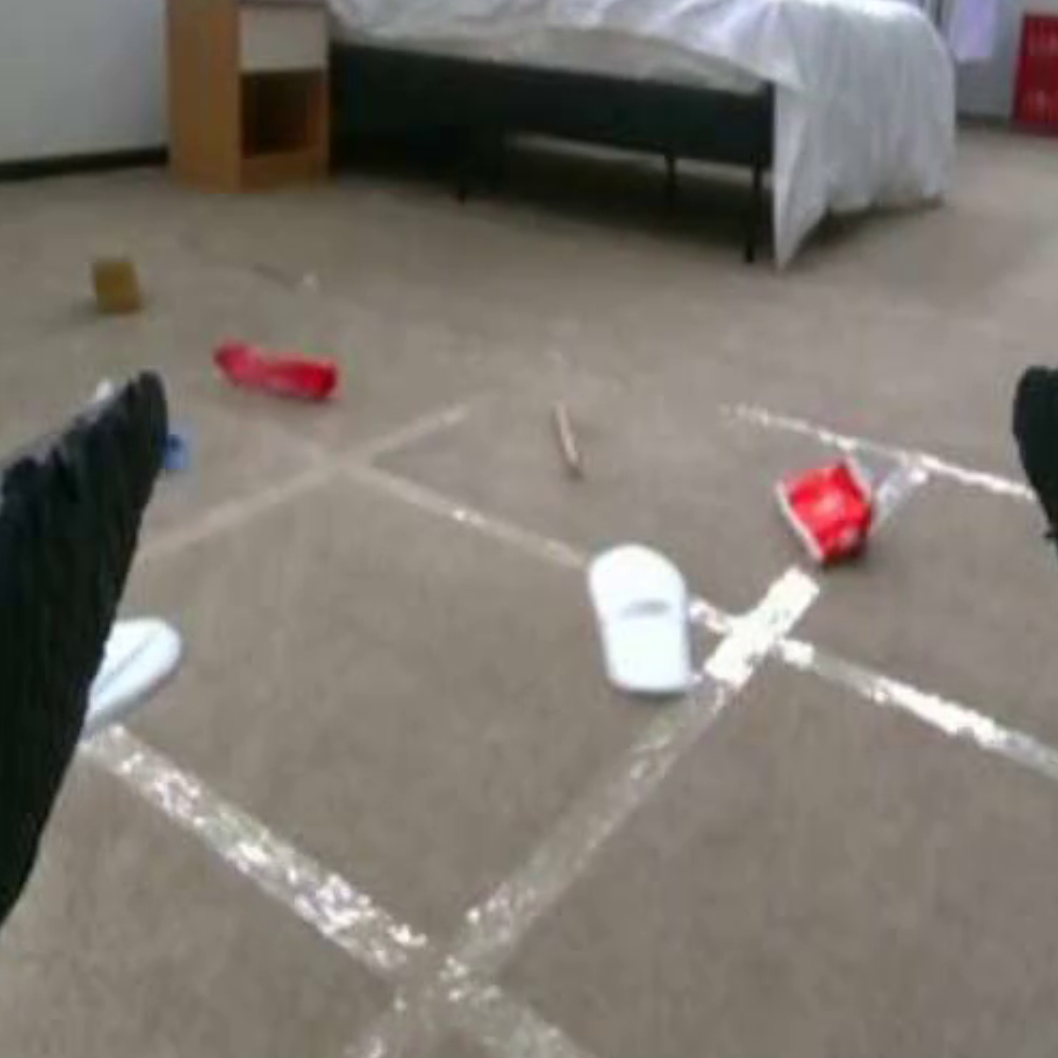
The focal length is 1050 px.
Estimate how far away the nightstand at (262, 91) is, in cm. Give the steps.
Real span ≈ 48.4 cm
Opposite edges: (168, 91), (327, 91)
Span in the image = 327 - 168 = 159 px
Depth = focal length × real span / span in the image = 1050 × 48.4 / 159 = 319.6 cm
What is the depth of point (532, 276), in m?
2.443
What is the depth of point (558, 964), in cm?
72.3
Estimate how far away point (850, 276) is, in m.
2.654
